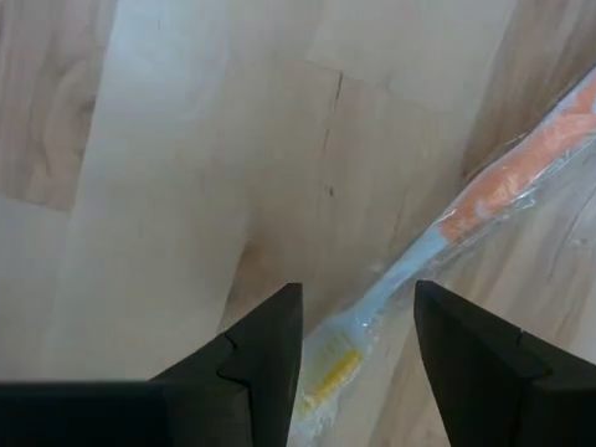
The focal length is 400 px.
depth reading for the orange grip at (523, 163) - 4.2 inches
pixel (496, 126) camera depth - 4.1 inches
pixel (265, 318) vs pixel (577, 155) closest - pixel (265, 318)
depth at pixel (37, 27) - 3.6 inches
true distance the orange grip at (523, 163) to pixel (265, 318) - 3.2 inches
